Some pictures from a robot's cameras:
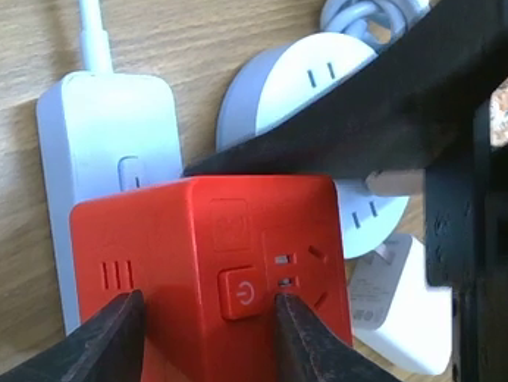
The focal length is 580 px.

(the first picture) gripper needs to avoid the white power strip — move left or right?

right

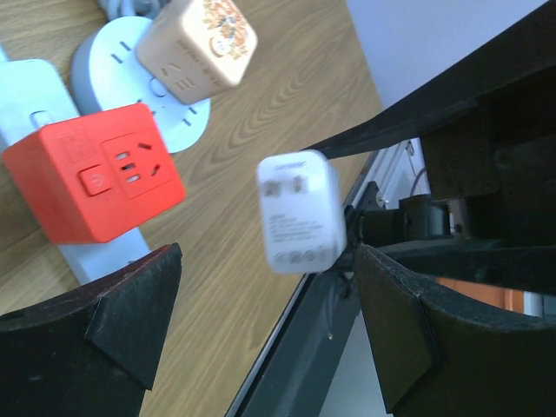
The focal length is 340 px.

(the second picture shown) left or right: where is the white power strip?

left

